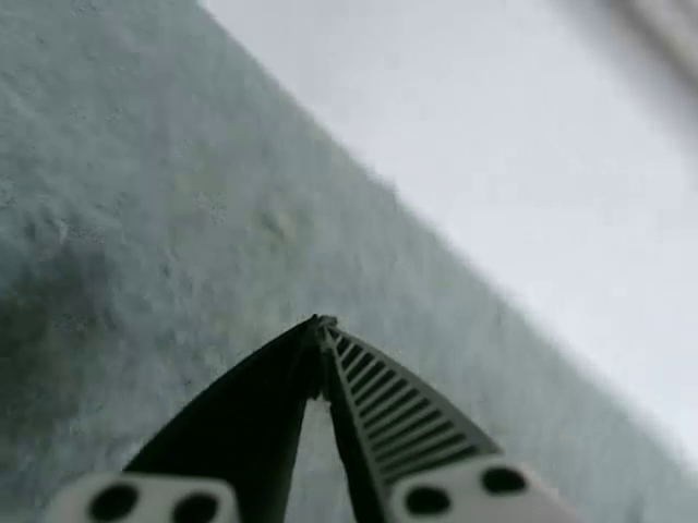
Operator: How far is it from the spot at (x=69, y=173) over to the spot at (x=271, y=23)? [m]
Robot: 0.262 m
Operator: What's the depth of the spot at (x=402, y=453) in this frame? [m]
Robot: 0.086 m
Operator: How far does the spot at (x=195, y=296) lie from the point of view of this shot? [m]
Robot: 0.241 m
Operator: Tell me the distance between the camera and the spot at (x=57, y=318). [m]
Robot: 0.193 m
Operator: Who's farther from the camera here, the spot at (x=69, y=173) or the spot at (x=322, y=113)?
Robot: the spot at (x=322, y=113)
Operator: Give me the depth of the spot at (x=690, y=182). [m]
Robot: 0.390 m
